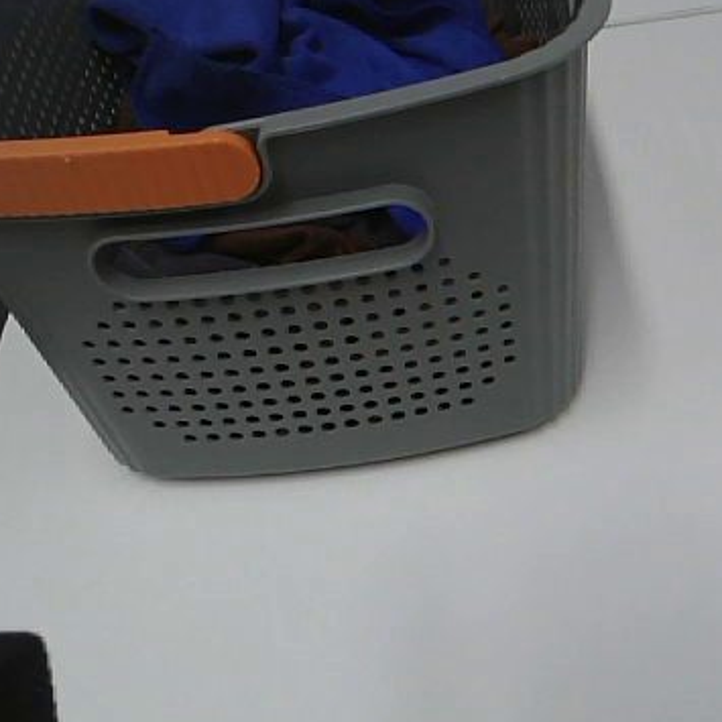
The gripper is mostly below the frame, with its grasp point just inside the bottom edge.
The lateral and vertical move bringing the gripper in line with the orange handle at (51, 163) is 12 cm to the left and 4 cm up.
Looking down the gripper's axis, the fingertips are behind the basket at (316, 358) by 29 cm.
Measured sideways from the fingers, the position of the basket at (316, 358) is 5 cm to the left.
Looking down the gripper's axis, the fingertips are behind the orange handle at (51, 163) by 23 cm.
